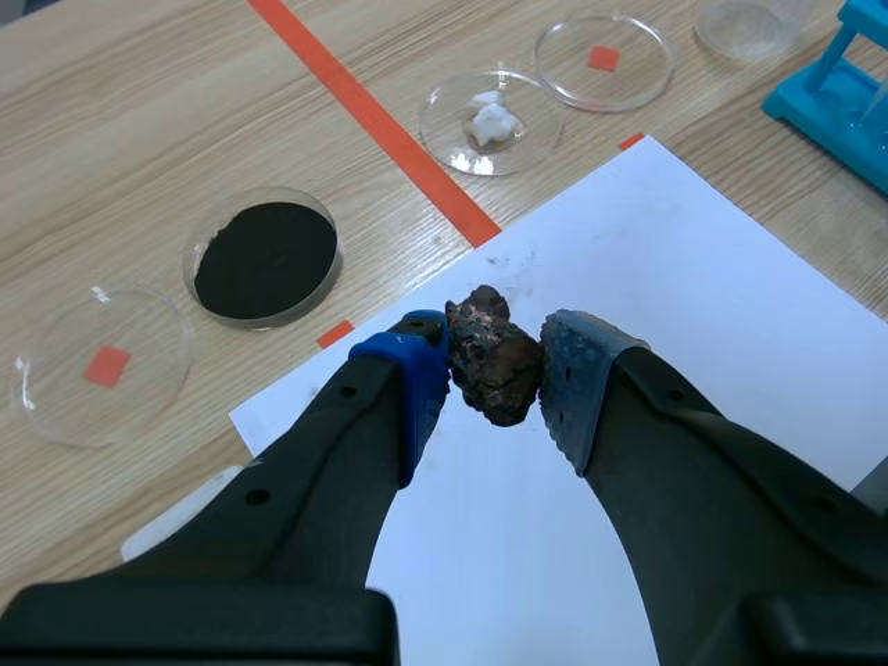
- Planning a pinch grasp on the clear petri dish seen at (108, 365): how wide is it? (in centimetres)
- approx. 9.3cm
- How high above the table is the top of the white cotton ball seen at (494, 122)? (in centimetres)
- approx. 1.6cm
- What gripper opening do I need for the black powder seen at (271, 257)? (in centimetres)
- approx. 8.2cm
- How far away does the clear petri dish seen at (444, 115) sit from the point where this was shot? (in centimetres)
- approx. 35.4cm
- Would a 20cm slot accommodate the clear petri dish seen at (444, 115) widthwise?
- yes
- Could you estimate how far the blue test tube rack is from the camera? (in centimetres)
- approx. 32.9cm
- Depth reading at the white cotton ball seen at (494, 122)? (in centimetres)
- approx. 33.3cm
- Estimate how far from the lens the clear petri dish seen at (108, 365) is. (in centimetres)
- approx. 29.1cm
